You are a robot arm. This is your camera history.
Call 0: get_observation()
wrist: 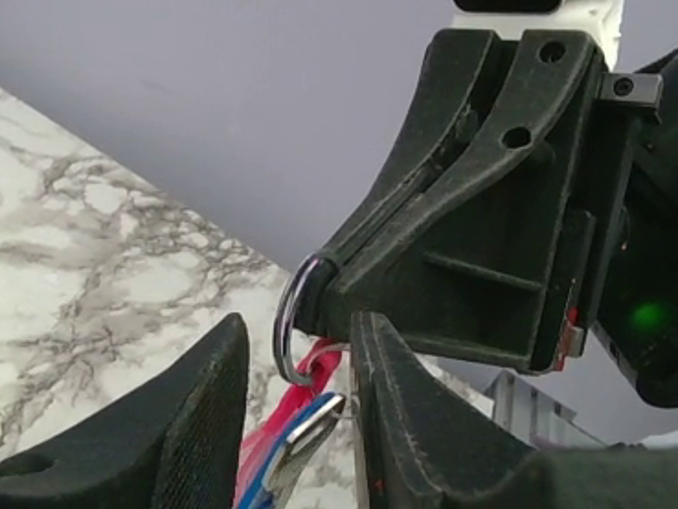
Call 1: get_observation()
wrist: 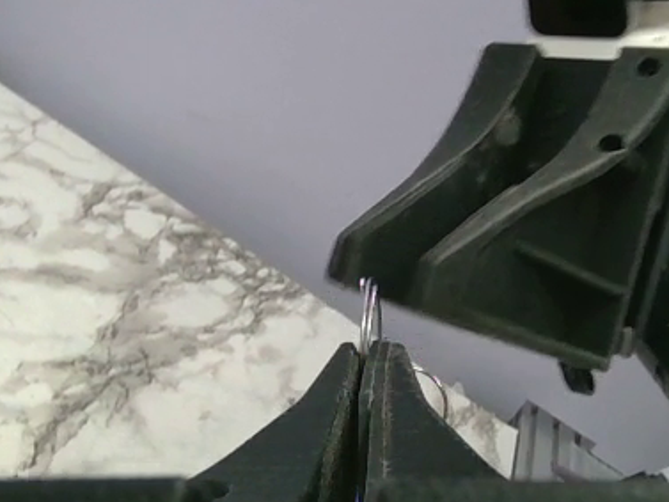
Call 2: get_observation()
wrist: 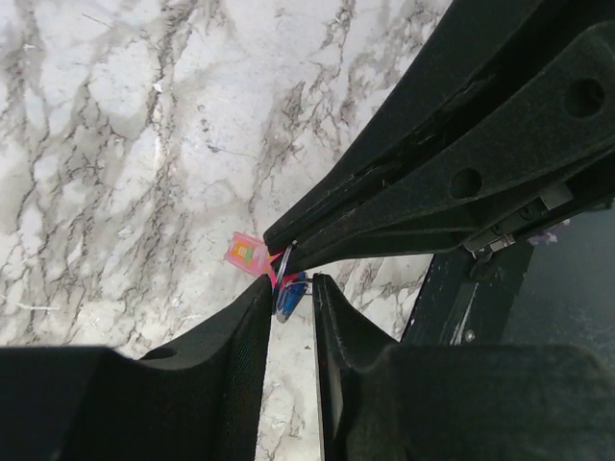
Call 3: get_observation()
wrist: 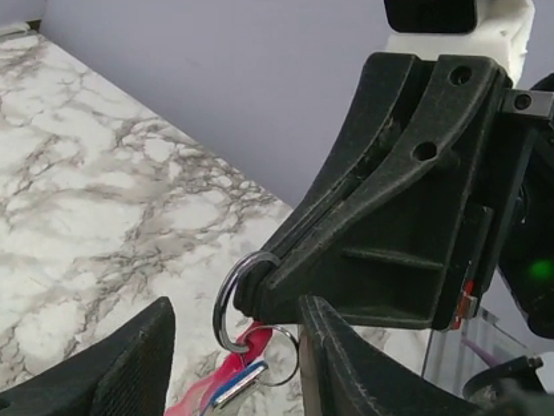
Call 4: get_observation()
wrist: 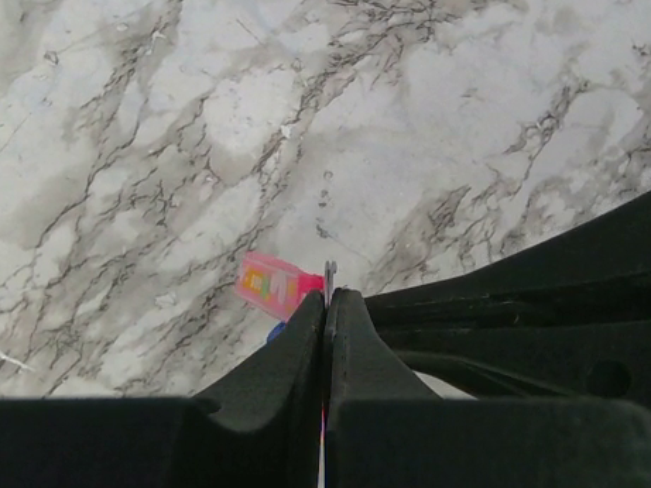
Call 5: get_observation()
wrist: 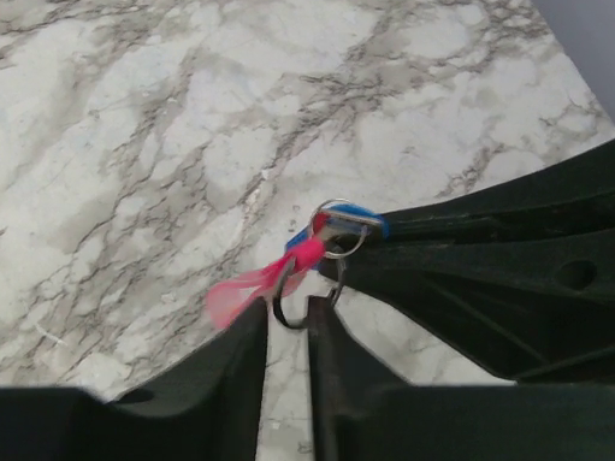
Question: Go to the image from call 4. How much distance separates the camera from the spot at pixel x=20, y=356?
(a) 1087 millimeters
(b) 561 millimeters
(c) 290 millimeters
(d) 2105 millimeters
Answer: c

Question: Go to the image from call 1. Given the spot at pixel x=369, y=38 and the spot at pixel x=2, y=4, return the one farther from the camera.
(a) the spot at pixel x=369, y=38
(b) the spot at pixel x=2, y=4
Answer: b

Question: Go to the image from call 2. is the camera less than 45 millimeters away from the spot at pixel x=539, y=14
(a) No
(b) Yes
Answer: a

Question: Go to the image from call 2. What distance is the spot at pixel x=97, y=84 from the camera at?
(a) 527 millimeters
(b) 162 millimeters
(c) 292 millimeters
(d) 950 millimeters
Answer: c

